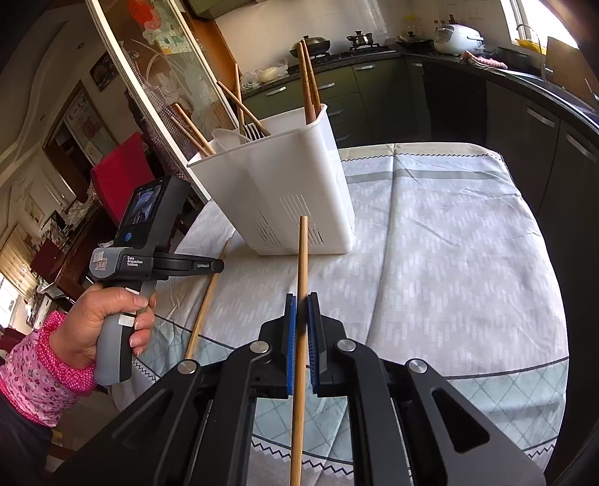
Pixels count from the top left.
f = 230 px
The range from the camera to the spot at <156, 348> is 26.7 cm.
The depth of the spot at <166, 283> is 35.7 cm.
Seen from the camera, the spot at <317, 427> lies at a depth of 15.2 cm.
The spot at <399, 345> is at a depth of 17.6 cm.
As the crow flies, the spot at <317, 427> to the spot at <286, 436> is 3.1 cm.
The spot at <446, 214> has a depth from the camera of 24.3 cm.
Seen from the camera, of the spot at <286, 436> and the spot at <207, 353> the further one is the spot at <207, 353>.
